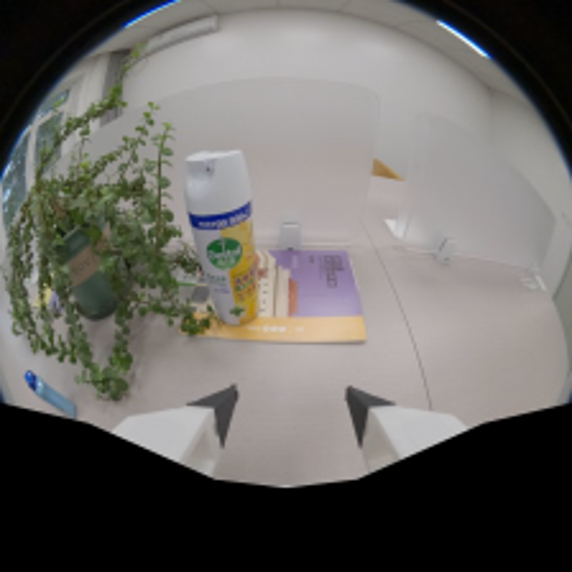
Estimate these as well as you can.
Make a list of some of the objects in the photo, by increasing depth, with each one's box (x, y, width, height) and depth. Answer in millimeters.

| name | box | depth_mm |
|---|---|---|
| white spray can | [186, 151, 72, 173] | 165 |
| purple book | [268, 250, 95, 67] | 345 |

